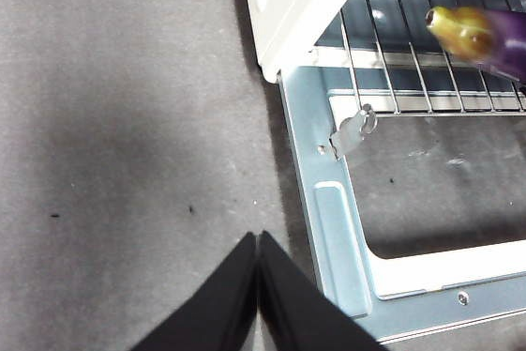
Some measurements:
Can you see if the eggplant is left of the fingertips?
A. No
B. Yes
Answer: A
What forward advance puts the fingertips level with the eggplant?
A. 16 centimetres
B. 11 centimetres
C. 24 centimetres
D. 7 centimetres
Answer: A
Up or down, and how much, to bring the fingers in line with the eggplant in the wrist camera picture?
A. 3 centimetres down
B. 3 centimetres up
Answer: B
